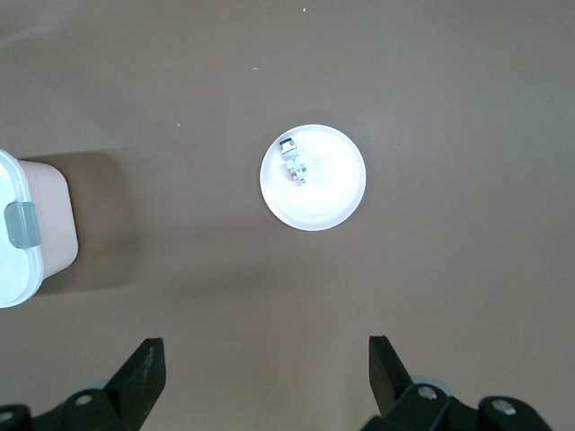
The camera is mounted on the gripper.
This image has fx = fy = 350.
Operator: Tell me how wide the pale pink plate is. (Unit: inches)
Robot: 7.3 inches
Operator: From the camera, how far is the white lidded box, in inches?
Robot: 21.8 inches
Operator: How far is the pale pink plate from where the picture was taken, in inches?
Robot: 24.5 inches
